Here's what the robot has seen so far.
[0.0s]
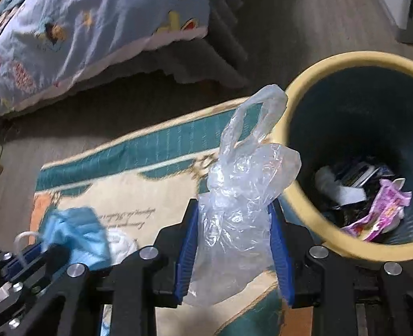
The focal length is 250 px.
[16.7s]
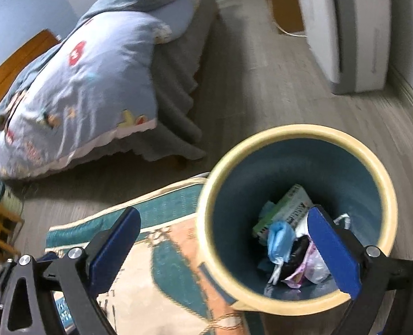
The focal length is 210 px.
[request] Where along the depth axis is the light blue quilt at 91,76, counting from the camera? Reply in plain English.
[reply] I'd estimate 36.3 cm.
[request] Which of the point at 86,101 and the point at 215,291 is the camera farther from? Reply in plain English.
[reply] That would be the point at 86,101.
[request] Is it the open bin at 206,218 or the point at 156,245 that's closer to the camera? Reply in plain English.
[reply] The open bin at 206,218 is closer.
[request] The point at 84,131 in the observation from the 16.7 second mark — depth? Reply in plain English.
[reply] About 48.9 cm.
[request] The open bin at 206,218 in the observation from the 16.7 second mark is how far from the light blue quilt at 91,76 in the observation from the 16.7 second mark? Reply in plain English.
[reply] Around 36.7 cm.
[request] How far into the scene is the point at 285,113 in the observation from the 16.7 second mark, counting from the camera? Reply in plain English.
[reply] 65.9 cm, roughly.
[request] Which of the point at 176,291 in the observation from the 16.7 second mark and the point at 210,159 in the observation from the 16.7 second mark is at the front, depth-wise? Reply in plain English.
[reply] It looks like the point at 176,291 in the observation from the 16.7 second mark is nearer.
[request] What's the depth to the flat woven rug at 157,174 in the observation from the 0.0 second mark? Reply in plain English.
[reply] It's about 33.8 cm away.
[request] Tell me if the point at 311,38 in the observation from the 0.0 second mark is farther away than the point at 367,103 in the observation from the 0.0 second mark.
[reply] yes
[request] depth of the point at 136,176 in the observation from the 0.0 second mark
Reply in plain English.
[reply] Roughly 35.3 cm from the viewpoint.
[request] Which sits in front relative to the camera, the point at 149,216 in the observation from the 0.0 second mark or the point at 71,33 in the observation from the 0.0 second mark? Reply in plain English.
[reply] Closer: the point at 149,216 in the observation from the 0.0 second mark
